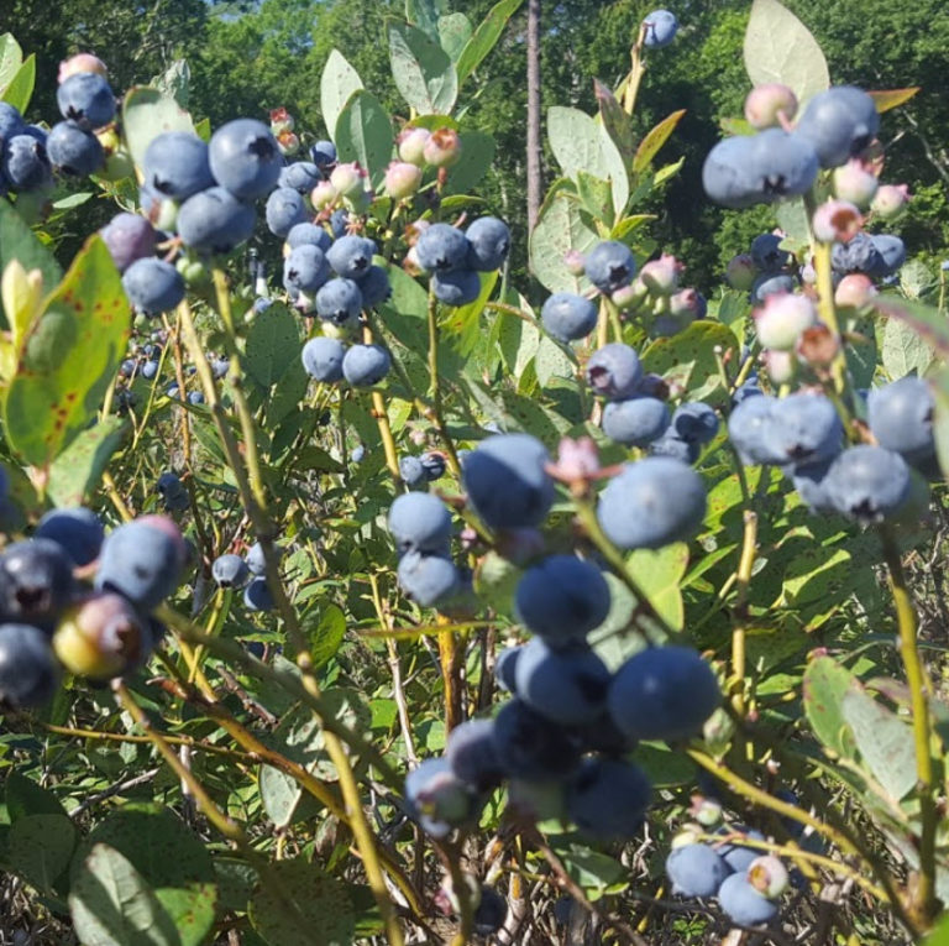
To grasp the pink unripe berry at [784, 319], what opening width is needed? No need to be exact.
10 mm
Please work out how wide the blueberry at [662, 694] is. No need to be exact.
15 mm
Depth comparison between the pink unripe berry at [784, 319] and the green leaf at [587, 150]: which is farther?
The green leaf
